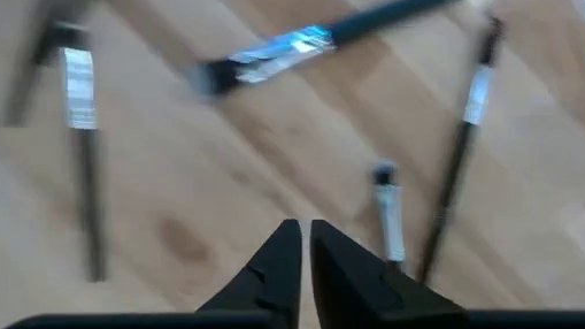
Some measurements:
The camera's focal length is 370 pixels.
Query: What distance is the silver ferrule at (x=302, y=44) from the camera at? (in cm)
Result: Estimated at 18.8 centimetres.
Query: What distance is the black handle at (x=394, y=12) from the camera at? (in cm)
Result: Estimated at 18.7 centimetres.
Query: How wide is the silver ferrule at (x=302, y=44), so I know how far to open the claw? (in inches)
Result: Close to 0.6 inches.
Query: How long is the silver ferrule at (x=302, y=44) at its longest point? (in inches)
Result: I'd say 2.0 inches.
